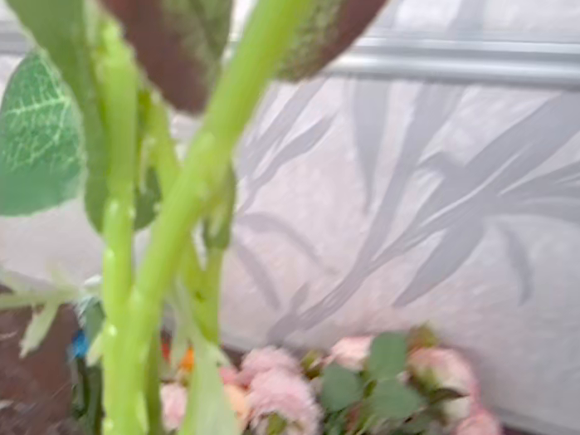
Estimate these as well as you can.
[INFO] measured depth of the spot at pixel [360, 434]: 64.0 centimetres.
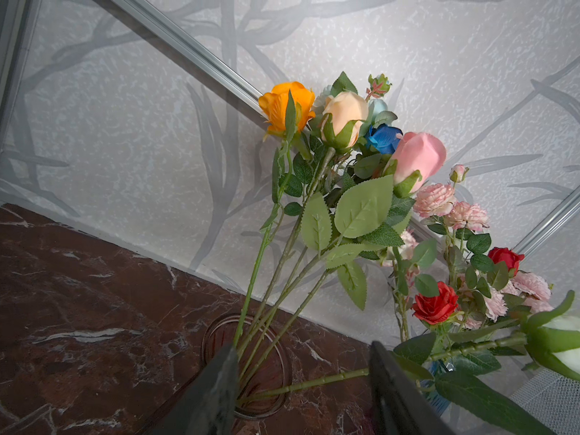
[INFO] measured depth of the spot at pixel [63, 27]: 39.6 centimetres.
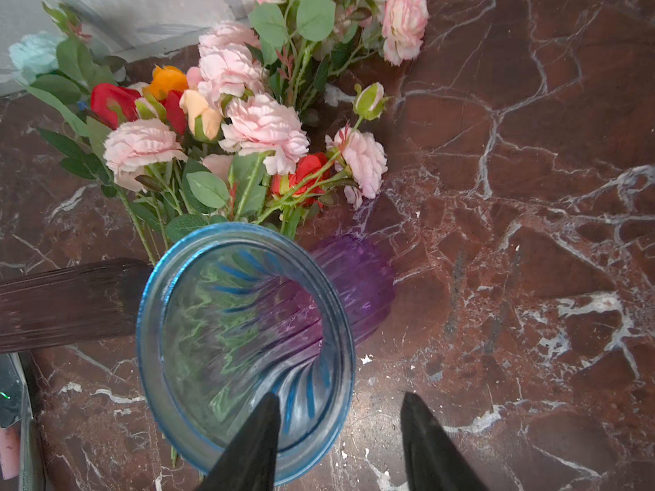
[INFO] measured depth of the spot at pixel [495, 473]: 27.6 centimetres.
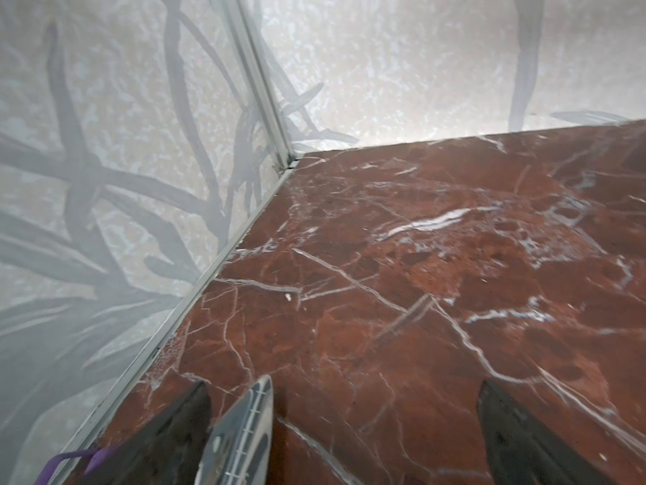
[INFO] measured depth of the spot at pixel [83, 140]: 27.4 centimetres.
